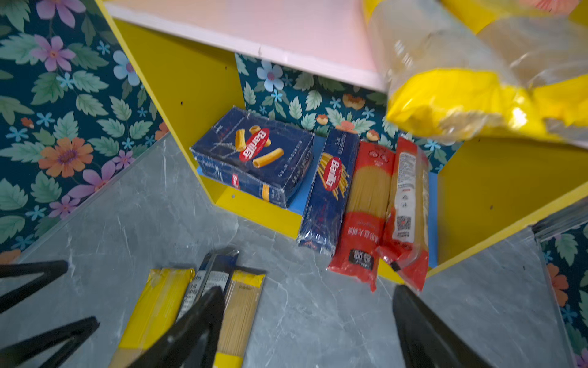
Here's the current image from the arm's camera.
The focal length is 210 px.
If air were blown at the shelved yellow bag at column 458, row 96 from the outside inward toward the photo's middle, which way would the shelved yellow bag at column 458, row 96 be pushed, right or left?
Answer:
left
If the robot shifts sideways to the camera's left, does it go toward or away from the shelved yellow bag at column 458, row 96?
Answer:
away from
